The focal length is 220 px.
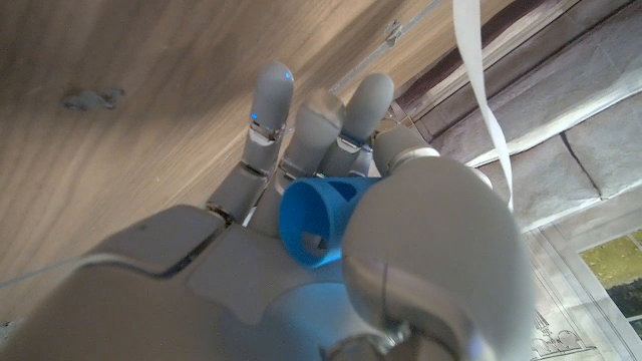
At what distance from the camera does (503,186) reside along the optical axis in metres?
0.464

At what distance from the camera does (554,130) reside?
405 mm

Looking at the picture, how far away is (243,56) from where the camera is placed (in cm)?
13.6

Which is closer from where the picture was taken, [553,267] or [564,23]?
[564,23]

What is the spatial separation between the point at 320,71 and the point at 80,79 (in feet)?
0.542

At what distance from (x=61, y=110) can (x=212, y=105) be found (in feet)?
0.245

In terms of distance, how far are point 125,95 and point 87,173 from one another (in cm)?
7.4

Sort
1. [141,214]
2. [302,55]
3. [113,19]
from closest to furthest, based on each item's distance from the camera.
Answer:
[113,19] → [302,55] → [141,214]

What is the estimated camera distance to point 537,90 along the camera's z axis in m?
0.397

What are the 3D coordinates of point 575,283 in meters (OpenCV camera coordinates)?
(0.480, 0.169, 0.428)

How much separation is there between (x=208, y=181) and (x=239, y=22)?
224 mm

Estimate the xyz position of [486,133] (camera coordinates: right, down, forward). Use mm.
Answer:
(317, -99, 440)

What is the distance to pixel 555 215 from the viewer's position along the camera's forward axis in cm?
44.2

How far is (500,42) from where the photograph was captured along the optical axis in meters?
0.413

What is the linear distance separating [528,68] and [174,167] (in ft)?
1.867

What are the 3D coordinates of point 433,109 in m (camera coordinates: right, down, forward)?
(0.230, -0.154, 0.472)

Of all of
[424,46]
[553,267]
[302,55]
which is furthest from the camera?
[553,267]

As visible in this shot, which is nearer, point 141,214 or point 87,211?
point 87,211

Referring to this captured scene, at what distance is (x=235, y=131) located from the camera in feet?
0.714

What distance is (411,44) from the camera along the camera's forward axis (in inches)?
11.46

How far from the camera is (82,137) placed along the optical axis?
120 mm

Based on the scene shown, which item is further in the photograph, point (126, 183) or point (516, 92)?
point (516, 92)

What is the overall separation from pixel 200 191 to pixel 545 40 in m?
0.613
